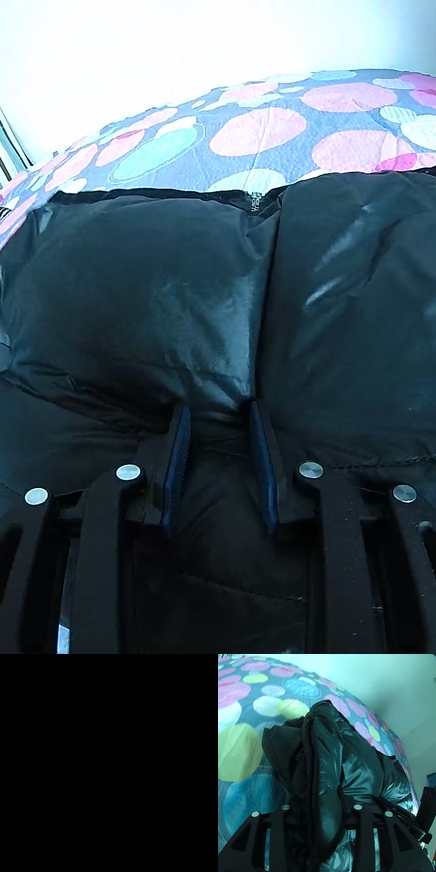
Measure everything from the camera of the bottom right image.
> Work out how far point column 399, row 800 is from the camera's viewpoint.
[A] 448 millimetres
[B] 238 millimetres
B
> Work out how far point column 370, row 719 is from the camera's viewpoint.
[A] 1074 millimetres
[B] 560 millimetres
B
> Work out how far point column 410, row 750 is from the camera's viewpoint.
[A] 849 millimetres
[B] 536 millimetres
A
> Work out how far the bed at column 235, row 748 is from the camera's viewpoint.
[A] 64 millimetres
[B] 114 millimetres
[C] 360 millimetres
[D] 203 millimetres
B
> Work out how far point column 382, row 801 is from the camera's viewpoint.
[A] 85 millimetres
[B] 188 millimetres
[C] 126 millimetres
B
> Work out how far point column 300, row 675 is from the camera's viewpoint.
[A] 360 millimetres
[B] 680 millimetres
A
